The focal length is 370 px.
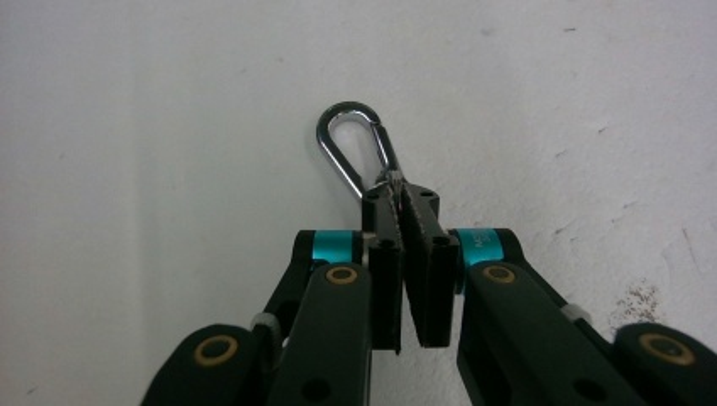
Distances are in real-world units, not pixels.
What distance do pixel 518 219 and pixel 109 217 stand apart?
0.460ft

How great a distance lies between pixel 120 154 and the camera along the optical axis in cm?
13.1

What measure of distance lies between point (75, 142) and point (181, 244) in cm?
5.7

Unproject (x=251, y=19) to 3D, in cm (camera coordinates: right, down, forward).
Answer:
(-4.2, -7.2, 14.3)

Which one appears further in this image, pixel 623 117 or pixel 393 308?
pixel 623 117

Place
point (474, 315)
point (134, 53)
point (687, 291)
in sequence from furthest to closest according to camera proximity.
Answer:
point (134, 53)
point (687, 291)
point (474, 315)

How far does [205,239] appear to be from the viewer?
0.124 m

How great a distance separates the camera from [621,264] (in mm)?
121

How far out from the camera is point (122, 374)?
0.375 feet

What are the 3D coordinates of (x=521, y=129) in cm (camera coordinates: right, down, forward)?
(5.9, -2.6, 13.2)

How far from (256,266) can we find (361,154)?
0.052 meters

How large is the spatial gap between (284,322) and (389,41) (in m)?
0.113

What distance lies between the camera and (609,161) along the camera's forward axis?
0.129 metres

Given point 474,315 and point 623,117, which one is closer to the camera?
point 474,315

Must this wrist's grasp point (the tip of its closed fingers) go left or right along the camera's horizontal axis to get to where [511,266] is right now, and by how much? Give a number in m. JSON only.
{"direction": "right", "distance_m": 0.020}

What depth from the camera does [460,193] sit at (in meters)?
0.127

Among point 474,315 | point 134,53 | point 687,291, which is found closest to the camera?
point 474,315

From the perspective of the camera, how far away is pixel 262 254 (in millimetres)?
122

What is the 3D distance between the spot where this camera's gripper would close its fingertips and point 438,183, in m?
0.028

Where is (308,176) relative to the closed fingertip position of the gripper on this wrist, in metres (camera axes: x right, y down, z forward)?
(-0.026, -0.015, 0.016)

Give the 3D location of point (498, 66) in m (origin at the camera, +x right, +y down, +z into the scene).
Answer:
(0.053, -0.051, 0.138)

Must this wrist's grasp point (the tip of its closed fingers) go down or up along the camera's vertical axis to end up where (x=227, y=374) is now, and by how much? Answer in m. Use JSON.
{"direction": "down", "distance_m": 0.017}

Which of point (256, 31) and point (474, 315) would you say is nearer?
point (474, 315)

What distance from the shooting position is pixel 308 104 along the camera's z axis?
13.5 centimetres

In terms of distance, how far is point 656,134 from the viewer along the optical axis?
132 millimetres

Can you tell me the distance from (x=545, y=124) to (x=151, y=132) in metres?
0.143

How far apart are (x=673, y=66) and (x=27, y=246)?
0.791 ft
